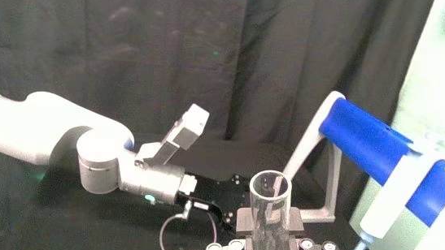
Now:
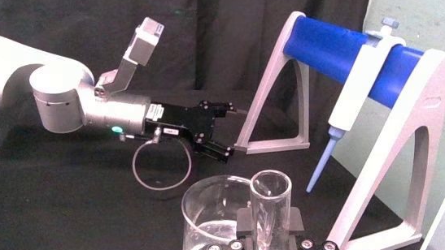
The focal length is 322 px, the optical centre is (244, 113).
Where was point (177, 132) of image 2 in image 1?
[207, 207]
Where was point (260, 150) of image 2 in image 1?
hidden
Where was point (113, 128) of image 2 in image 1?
[146, 196]
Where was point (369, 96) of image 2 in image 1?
[407, 206]
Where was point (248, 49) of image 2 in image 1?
[282, 105]
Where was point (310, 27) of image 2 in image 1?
[349, 112]
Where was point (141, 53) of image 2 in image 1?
[185, 139]
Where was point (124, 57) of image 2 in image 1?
[168, 139]
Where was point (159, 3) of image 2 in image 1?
[202, 57]
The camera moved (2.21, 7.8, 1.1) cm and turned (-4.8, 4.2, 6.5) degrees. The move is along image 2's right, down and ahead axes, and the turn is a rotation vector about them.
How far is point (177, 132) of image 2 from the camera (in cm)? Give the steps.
In image 1: (207, 207)
Lens distortion: small
Corrected for the turn = (207, 207) rotated by (4.8, -4.2, -6.5) degrees = (193, 184)
Shift in y = 184 - 132 = 52 px
Pixels from centre = 184 - 113 = 71 px
Depth = (focal length * move down - pixels from centre * move ahead) / shift = (322 * 7.8 - 71 * 1.1) / 52 = (2511.6 - 78.1) / 52 = 2433.5 / 52 = 46.8 cm
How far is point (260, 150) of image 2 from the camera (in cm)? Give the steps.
In image 1: hidden, so can't triangulate
Depth: about 65.2 cm
